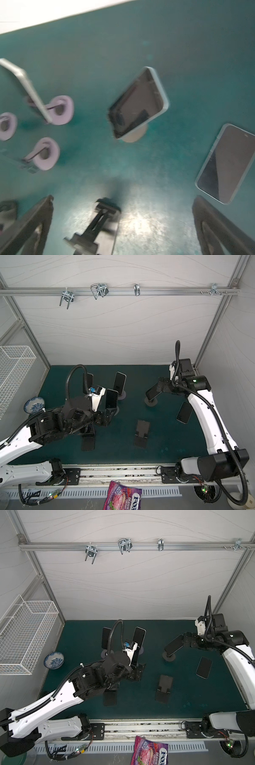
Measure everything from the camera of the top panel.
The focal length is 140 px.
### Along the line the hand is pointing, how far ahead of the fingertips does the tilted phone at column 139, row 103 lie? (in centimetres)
It's 18.4 centimetres.

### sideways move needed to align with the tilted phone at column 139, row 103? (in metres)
0.032 metres to the right.

